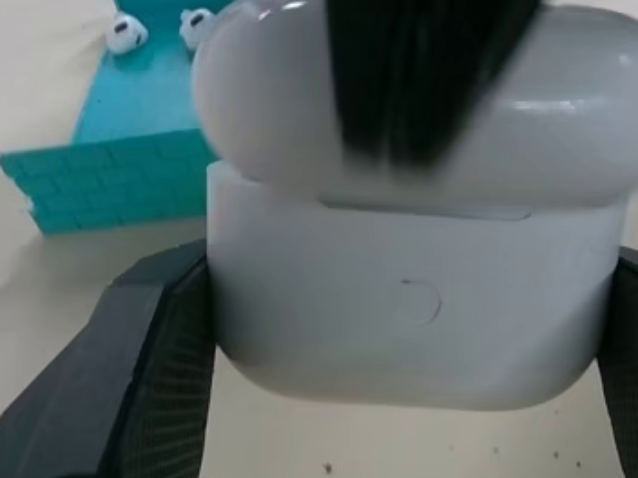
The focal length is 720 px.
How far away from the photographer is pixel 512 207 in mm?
79

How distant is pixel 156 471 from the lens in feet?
0.229

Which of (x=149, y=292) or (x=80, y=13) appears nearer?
(x=149, y=292)

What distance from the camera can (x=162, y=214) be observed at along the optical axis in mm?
249

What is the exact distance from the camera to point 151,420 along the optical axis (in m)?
0.068

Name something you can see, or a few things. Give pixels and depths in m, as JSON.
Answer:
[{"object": "glossy white case", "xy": [419, 270], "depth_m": 0.083}]

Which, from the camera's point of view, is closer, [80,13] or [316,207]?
[316,207]

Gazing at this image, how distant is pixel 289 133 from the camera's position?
0.073 meters

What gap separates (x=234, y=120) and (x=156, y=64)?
283 mm

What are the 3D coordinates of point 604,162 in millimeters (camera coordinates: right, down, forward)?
(29, -8, 72)

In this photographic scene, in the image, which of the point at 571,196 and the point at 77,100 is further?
the point at 77,100

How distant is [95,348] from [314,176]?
0.092 ft

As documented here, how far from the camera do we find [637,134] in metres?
0.071

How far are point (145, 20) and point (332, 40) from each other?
33.4 cm

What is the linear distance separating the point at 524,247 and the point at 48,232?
0.708 ft

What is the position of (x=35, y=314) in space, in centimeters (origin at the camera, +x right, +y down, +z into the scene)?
(-9.7, 2.6, 25.0)

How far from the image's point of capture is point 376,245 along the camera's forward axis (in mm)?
82

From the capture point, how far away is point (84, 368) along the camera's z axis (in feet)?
0.227
